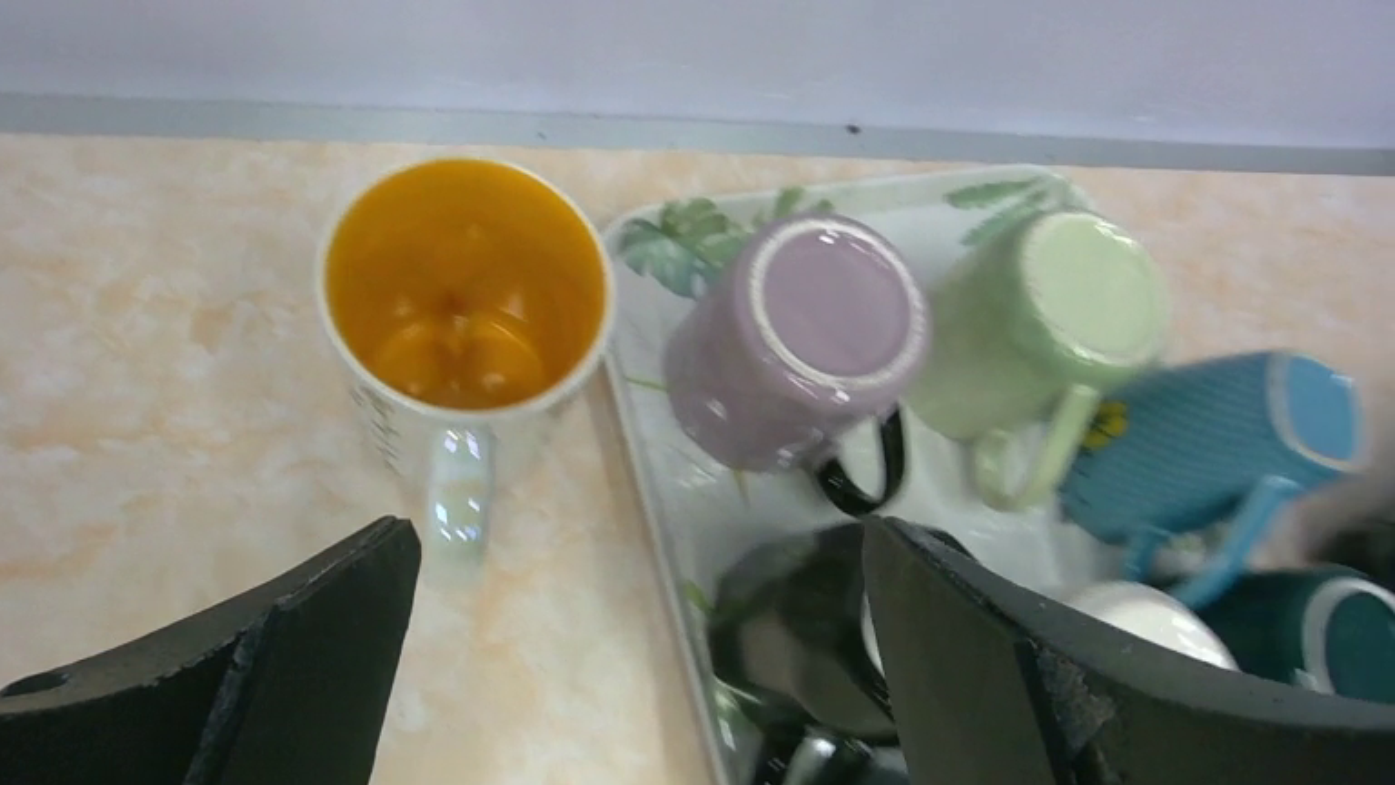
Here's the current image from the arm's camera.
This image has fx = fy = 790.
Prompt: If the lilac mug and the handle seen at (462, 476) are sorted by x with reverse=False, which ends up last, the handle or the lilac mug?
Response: the lilac mug

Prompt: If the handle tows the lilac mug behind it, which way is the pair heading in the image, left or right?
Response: left

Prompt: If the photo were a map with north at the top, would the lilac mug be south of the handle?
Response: no

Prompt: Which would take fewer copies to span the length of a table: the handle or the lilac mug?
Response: the lilac mug

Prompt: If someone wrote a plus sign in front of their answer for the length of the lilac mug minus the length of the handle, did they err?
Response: no

